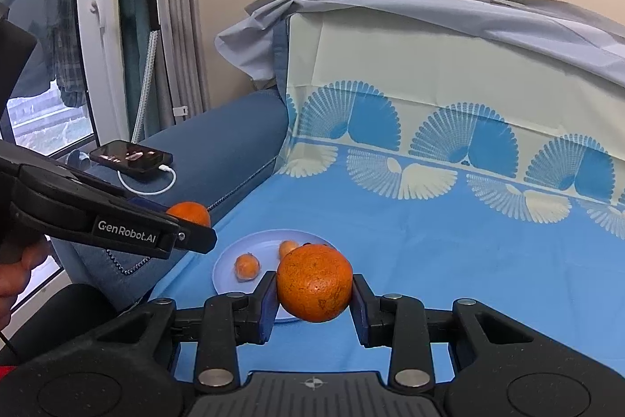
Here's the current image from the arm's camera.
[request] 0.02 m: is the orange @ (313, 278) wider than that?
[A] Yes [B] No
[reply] A
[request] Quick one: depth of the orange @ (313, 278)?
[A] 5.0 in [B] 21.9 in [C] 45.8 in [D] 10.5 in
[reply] A
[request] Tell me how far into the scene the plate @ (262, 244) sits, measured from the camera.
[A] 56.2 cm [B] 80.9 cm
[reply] A
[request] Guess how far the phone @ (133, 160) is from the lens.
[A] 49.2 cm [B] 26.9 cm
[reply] A
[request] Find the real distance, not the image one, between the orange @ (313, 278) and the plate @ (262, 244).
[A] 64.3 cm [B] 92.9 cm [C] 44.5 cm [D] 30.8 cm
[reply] C
